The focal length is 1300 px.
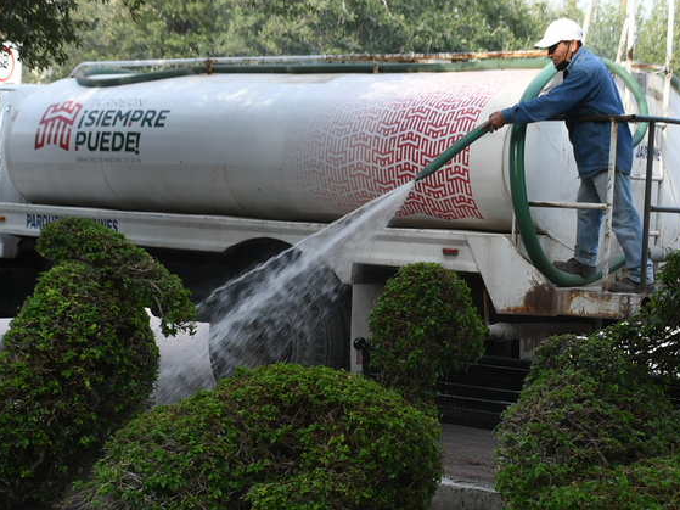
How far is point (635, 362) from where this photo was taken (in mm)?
5733

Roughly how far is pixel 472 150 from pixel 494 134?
20 centimetres

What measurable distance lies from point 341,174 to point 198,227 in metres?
1.69

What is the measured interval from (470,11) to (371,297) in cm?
2108

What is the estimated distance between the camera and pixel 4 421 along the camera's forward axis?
6.57 metres

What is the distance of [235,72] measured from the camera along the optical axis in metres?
11.4

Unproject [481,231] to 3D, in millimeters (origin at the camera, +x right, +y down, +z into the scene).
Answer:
(1009, -162, 9336)

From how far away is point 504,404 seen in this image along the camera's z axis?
9919mm

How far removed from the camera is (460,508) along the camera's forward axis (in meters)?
7.08

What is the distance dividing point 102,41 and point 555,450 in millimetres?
34250

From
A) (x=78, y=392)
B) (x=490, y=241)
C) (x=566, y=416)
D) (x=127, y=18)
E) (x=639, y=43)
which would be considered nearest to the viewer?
(x=566, y=416)

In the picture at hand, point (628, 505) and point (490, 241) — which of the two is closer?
point (628, 505)

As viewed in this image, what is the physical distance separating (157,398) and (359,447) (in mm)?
4262

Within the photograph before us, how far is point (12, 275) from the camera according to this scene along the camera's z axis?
12733mm

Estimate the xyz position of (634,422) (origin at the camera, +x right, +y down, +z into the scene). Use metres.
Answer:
(1.25, 0.71, 5.48)

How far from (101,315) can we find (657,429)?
2879 mm

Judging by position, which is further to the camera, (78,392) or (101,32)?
(101,32)

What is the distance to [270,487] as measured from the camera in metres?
5.51

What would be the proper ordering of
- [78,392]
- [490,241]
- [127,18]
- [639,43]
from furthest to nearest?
[639,43] → [127,18] → [490,241] → [78,392]

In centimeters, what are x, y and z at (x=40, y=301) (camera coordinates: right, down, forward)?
(-153, 24, 668)

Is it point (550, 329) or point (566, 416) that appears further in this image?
point (550, 329)

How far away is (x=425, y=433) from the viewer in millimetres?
5777

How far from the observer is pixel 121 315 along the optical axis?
6.77 meters
